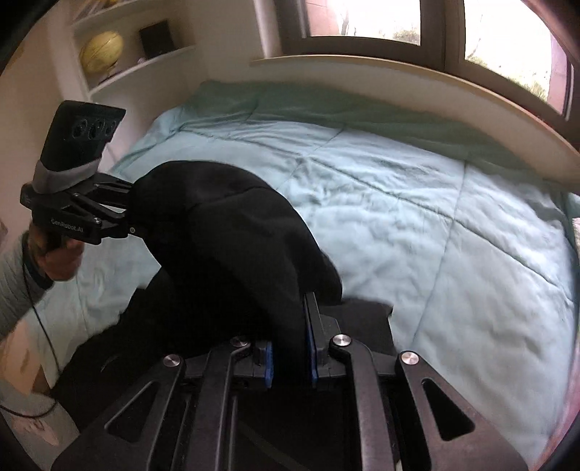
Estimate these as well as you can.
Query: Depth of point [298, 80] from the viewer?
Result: approx. 633 millimeters
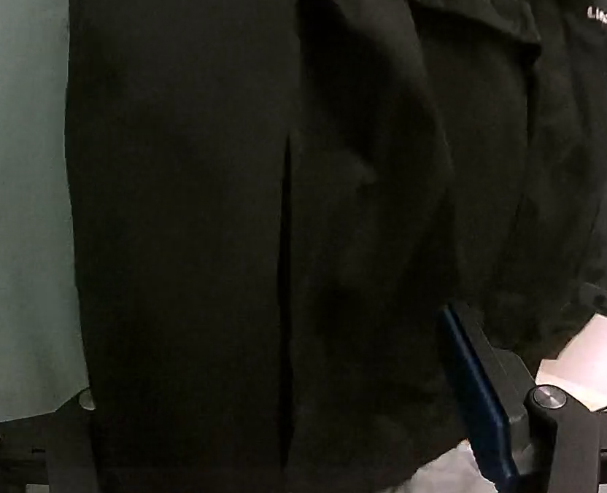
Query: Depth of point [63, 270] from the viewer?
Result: approx. 94 millimeters
